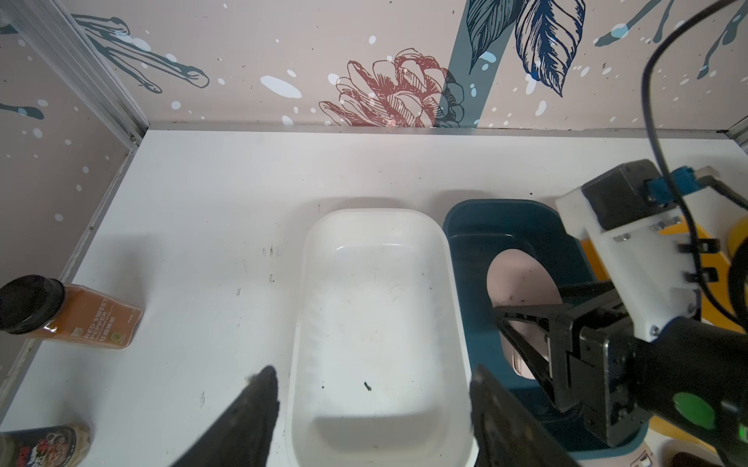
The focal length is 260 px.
TCP lateral offset to the white oblong plastic box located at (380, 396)	right: 0.009 metres
tool-frame up/down offset to the white oblong plastic box	down: 0.190 metres
approach-axis distance from fingertips to the white oblong plastic box	0.113 metres
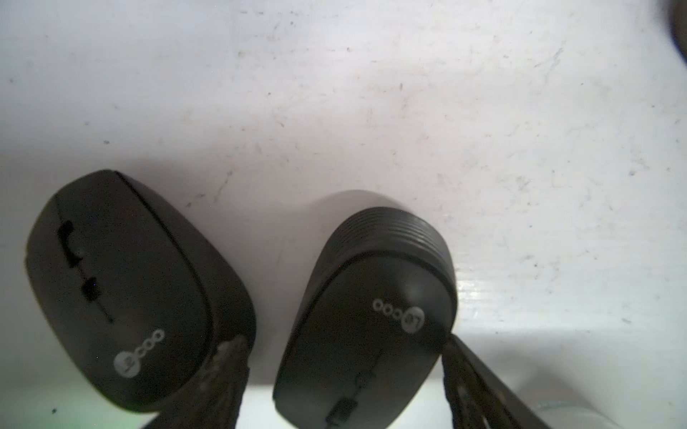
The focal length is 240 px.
TCP lateral offset to the black mouse located at (375, 317)	right: 0.012 metres
tool-frame up/down offset to the black mouse located at (375, 317)	up: 0.017 metres
